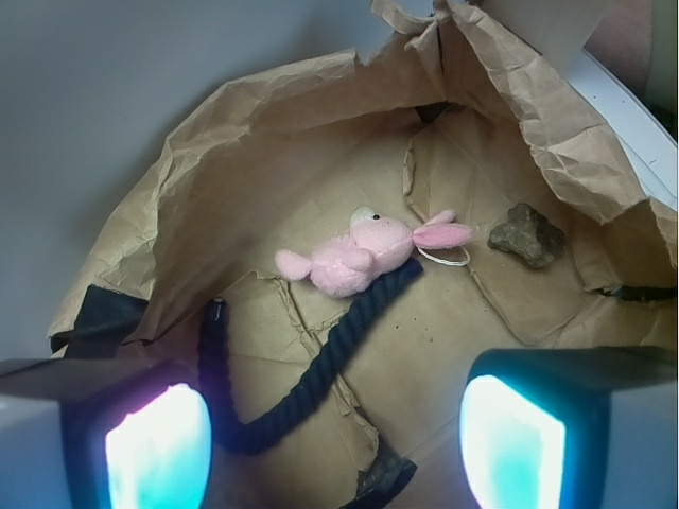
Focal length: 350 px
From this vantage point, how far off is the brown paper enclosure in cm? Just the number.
19.7

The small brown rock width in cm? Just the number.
3.4

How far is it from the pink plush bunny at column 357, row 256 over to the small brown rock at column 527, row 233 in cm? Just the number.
9.5

